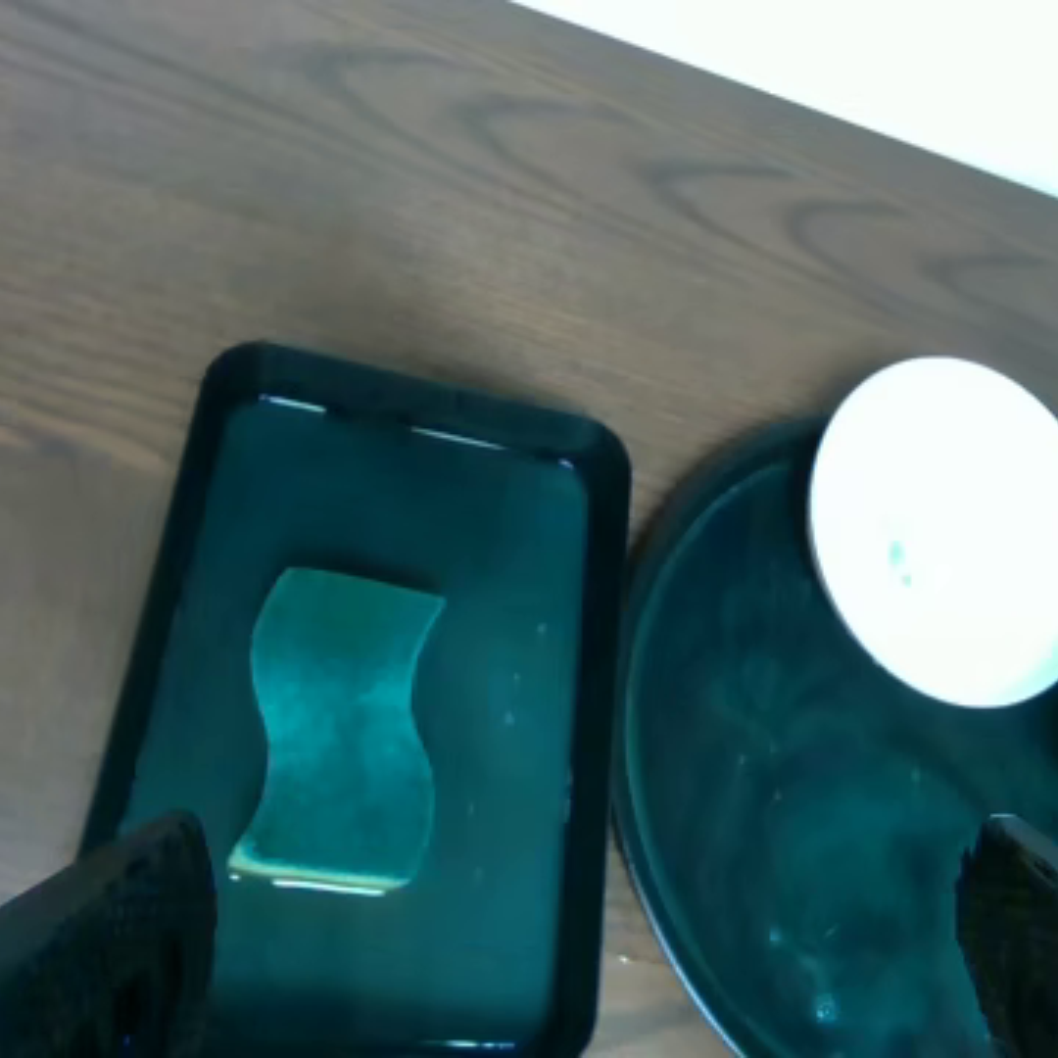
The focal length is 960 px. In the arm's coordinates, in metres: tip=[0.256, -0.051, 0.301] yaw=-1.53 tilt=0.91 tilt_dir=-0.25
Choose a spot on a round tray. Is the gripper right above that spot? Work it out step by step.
Round tray: pixel (812, 783)
Going straight down, the gripper lands at: (307, 918)
Offset right in the picture ≈ 0.224 m
Offset up in the picture ≈ 0.063 m
Picture right, in the arm's axes = (cos(yaw), sin(yaw)) = (cos(-1.53), sin(-1.53)) = (0.041, -0.999)
Picture up, in the arm's axes = (-sin(yaw), cos(yaw)) = (0.999, 0.041)
Move = offset right × picture right + offset up × picture up = 0.224 × (0.041, -0.999) + 0.063 × (0.999, 0.041) = (0.072, -0.221) m
Target = tip + move = (0.256, -0.051) + (0.072, -0.221) = (0.328, -0.272) m
Length of the move = √(0.072² + (-0.221)²) = 0.232 m
Lined up (within 0.02 m)? 0.232 ≥ 0.02, so no
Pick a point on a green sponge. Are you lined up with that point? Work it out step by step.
Green sponge: pixel (336, 836)
Going straight down, the gripper lands at: (307, 918)
Offset right in the picture ≈ 0.005 m
Offset up in the picture ≈ 0.029 m
Picture right, in the arm's axes = (cos(yaw), sin(yaw)) = (cos(-1.53), sin(-1.53)) = (0.041, -0.999)
Picture up, in the arm's axes = (-sin(yaw), cos(yaw)) = (0.999, 0.041)
Move = offset right × picture right + offset up × picture up = 0.005 × (0.041, -0.999) + 0.029 × (0.999, 0.041) = (0.029, -0.004) m
Target = tip + move = (0.256, -0.051) + (0.029, -0.004) = (0.285, -0.055) m
Length of the move = √(0.029² + (-0.004)²) = 0.029 m
Lined up (within 0.02 m)? 0.029 ≥ 0.02, so no
